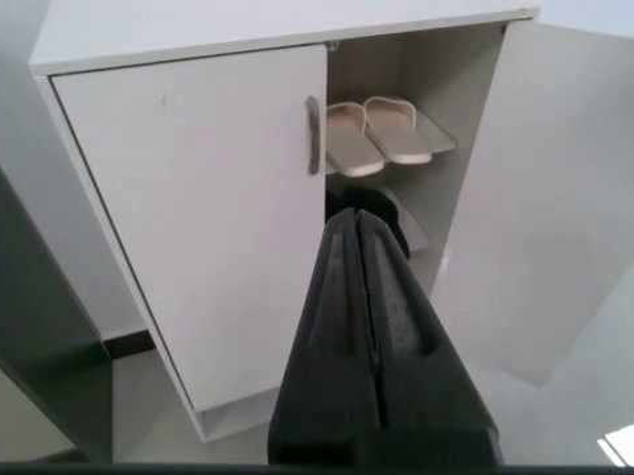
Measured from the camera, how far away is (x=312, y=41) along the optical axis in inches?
16.43

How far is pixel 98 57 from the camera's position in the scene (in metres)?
0.36

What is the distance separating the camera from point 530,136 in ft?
1.82

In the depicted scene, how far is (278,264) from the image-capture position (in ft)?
1.98

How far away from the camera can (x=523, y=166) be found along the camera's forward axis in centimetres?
58.4

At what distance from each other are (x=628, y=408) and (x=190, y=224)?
1.06m

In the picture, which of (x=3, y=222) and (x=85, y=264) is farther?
(x=85, y=264)

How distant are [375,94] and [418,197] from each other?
0.676 feet

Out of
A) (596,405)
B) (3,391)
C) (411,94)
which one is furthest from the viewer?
(596,405)

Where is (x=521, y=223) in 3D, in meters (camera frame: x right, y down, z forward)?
(0.299, -0.020, 0.636)

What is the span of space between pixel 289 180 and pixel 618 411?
3.194ft

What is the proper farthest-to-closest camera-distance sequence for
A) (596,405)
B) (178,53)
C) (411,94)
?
1. (596,405)
2. (411,94)
3. (178,53)

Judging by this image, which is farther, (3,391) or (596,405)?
(596,405)

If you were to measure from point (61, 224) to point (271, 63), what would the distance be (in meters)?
0.57

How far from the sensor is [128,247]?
49.9 cm

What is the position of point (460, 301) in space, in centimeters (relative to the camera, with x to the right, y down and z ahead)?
(26.2, 11.8, 79.6)

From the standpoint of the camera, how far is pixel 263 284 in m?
0.62

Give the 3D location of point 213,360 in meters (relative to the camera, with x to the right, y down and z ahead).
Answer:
(-0.171, 0.202, 0.707)

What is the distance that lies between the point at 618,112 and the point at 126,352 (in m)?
1.06

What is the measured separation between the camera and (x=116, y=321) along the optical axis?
978mm

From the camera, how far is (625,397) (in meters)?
1.00

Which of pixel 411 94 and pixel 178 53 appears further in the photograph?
pixel 411 94

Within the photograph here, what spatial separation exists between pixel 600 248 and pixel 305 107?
44.9 centimetres
